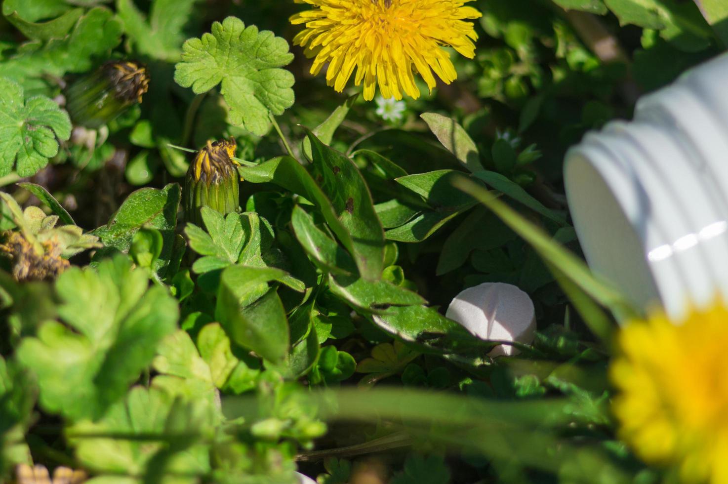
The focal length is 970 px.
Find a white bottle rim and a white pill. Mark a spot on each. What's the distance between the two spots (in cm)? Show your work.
White bottle rim: pixel (618, 228), depth ≈ 14.4 cm
White pill: pixel (496, 314), depth ≈ 16.3 cm
Offset in the image plane ≈ 2.1 cm
Depth offset = 16.3 − 14.4 = 1.9 cm
Total distance = √(offset in the image plane² + depth offset²) = √(2.1² + 1.9²) = 2.8 cm
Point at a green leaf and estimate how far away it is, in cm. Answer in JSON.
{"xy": [554, 256], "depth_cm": 13.3}
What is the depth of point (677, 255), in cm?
13.3
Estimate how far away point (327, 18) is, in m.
0.169
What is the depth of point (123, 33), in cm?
19.3
